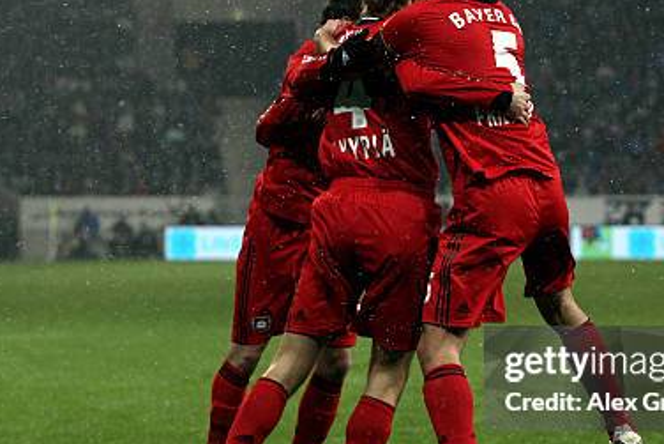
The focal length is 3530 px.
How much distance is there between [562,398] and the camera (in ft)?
77.3

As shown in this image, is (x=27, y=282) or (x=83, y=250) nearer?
(x=27, y=282)

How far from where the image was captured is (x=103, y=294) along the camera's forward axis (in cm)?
4992

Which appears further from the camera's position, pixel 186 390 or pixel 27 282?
pixel 27 282

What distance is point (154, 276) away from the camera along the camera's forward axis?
60.2 meters

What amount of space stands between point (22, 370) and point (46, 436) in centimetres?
814

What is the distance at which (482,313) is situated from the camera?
11.5 meters

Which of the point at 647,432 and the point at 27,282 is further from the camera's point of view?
the point at 27,282

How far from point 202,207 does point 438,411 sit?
65.2 meters

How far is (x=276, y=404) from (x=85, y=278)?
1922 inches

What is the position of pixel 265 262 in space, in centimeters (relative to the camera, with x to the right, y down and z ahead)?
(-26, 16, 1365)

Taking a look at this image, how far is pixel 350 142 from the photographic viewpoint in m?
11.8

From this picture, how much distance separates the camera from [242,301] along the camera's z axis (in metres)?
13.8

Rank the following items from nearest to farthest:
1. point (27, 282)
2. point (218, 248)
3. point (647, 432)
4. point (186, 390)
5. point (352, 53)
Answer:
1. point (352, 53)
2. point (647, 432)
3. point (186, 390)
4. point (27, 282)
5. point (218, 248)

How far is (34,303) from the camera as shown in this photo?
151ft

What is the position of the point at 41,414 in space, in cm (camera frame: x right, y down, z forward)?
(-180, 119, 2185)

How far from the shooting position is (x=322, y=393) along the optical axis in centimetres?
1284

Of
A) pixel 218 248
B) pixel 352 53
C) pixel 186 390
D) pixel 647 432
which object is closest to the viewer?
pixel 352 53

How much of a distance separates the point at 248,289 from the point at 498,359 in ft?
55.4

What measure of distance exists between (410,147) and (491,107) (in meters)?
0.36

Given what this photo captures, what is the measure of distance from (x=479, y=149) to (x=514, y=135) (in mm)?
160

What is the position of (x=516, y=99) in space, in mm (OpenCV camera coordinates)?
(600, -396, 11481)

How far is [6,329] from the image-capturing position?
36766 millimetres
